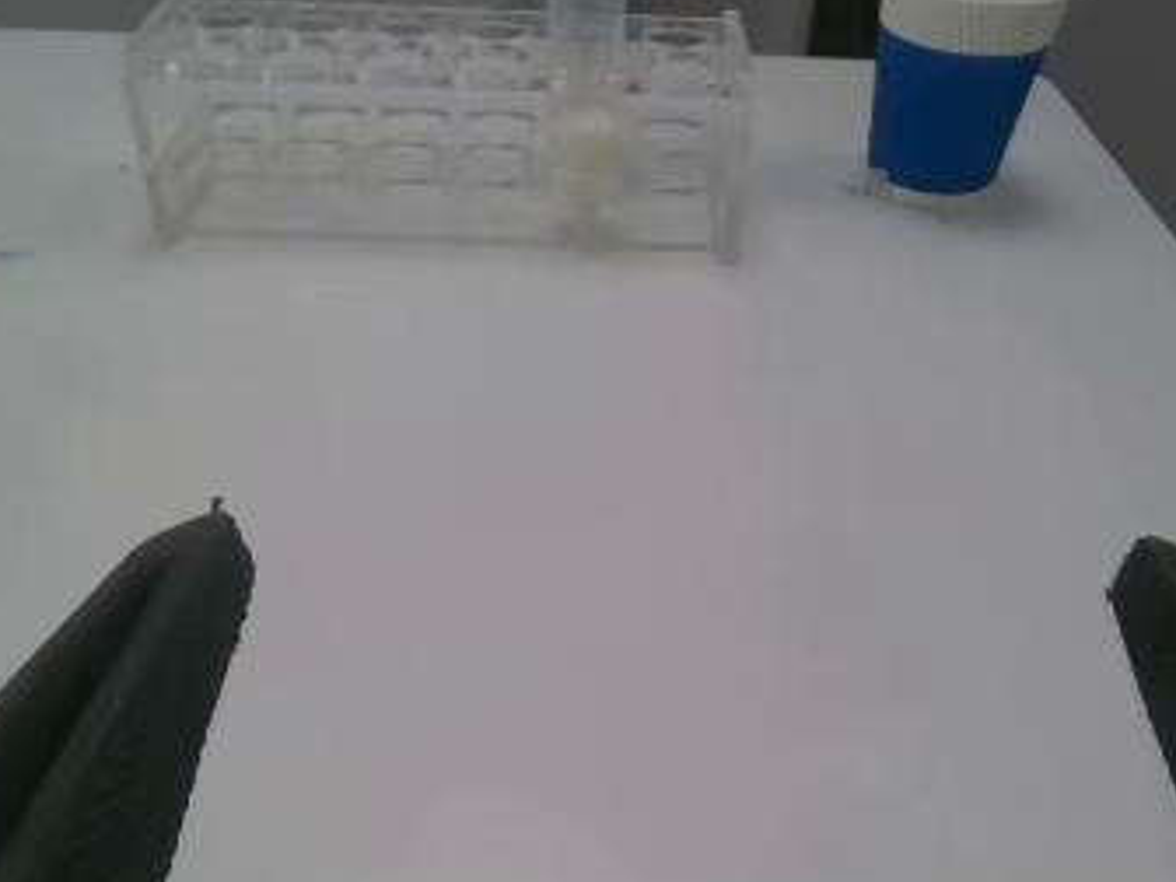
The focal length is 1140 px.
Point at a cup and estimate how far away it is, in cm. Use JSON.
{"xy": [971, 22], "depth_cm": 44.8}
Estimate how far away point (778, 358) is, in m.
0.41
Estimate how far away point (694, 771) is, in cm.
28.1
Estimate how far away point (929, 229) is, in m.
0.49
